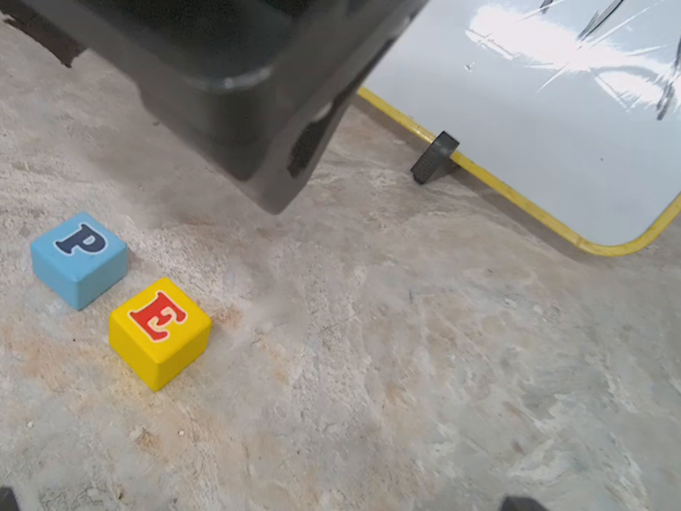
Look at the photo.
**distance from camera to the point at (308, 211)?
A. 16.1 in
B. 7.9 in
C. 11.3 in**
C

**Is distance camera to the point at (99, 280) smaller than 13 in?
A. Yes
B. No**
A

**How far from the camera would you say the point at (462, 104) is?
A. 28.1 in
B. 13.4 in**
B

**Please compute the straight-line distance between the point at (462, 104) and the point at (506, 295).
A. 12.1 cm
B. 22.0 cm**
A

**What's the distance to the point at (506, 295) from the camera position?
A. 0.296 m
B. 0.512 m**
A

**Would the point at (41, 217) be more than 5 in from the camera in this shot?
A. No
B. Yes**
B

